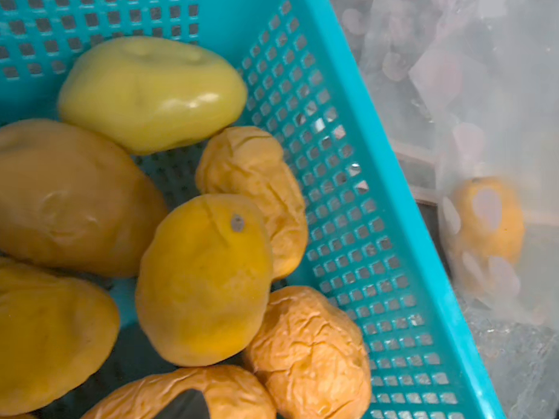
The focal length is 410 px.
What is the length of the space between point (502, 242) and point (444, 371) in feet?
0.30

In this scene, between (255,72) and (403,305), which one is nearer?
(403,305)

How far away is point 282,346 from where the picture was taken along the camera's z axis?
22.5cm

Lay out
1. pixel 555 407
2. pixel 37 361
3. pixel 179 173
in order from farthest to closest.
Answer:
pixel 555 407 > pixel 179 173 > pixel 37 361

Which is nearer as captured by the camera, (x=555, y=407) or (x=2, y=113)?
(x=2, y=113)

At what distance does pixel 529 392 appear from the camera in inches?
12.49

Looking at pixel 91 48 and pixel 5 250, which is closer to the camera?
pixel 5 250

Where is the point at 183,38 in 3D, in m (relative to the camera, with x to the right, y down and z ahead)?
(-0.055, -0.099, 0.269)

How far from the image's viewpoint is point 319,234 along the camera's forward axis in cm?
26.4

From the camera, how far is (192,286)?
189mm

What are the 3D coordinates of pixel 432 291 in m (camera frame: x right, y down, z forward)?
(0.078, 0.039, 0.196)

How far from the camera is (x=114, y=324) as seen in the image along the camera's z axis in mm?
226

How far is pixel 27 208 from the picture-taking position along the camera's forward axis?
20.4 centimetres

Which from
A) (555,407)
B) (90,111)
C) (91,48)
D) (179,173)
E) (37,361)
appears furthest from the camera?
(555,407)

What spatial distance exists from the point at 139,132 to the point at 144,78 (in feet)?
0.09

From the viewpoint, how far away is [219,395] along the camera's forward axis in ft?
0.68

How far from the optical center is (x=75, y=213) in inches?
8.21

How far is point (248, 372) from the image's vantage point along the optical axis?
0.778ft

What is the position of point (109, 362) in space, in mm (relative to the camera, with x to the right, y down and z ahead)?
(-87, 77, 255)

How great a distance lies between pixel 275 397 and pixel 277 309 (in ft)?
0.14

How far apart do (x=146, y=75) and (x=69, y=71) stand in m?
0.06

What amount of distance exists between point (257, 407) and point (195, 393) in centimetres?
12.1

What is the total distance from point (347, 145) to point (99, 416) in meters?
0.16
